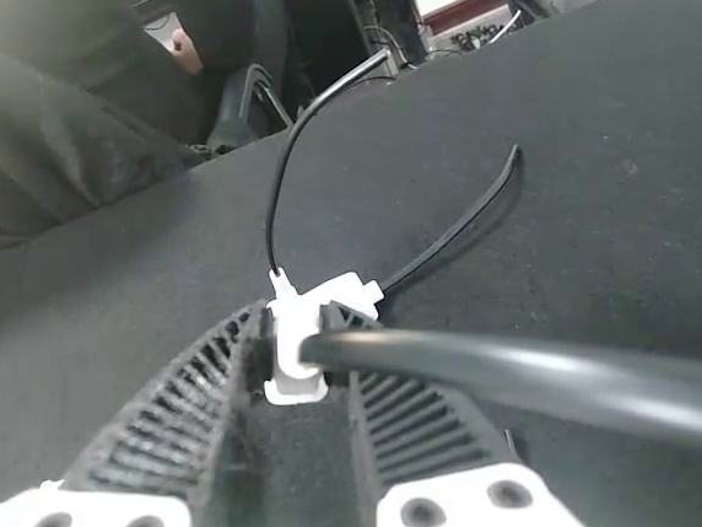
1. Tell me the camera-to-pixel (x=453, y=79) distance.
Around 40.4cm.
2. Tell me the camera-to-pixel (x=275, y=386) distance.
Around 12.8cm.
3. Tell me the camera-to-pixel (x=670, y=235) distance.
Around 26.9cm.
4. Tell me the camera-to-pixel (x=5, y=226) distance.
Around 46.8cm.
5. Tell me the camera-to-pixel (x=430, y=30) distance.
Around 155.4cm.
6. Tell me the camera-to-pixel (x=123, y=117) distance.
Around 43.7cm.
